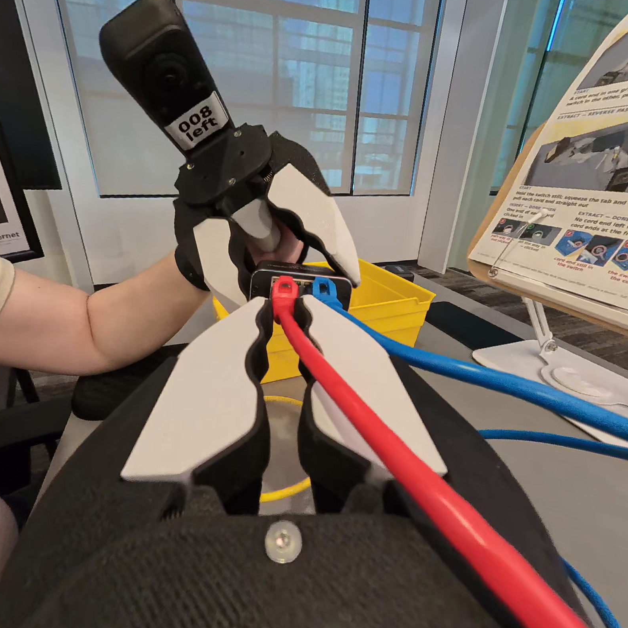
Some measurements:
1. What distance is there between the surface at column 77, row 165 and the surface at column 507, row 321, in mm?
2892 mm.
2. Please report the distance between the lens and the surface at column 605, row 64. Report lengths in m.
0.423 m.
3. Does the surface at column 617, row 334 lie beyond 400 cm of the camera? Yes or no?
No.
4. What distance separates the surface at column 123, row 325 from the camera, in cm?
35.4 cm.
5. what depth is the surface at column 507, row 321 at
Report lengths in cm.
65.5 cm.
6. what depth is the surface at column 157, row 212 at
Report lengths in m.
2.580 m.
